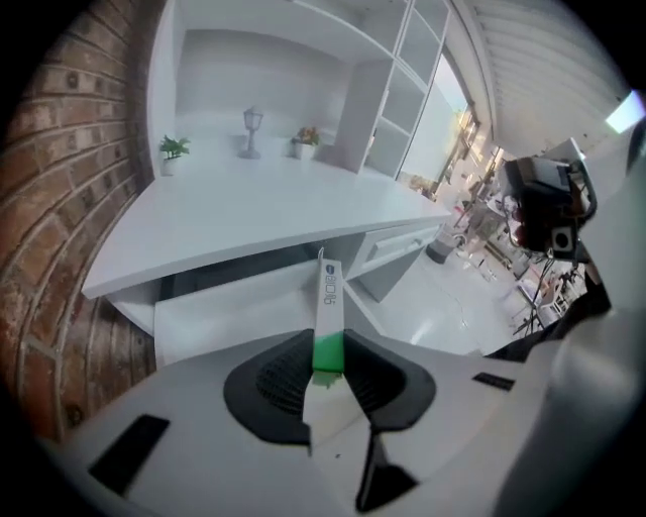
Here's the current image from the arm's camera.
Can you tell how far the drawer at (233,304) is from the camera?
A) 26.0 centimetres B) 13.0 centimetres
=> A) 26.0 centimetres
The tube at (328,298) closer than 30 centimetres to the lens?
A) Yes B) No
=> A) Yes
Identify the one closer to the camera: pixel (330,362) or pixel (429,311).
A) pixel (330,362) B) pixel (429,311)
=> A) pixel (330,362)
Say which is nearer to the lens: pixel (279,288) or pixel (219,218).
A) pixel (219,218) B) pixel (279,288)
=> A) pixel (219,218)
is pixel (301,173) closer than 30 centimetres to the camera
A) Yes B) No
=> B) No
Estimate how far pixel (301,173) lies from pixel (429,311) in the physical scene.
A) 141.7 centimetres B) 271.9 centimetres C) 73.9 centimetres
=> A) 141.7 centimetres
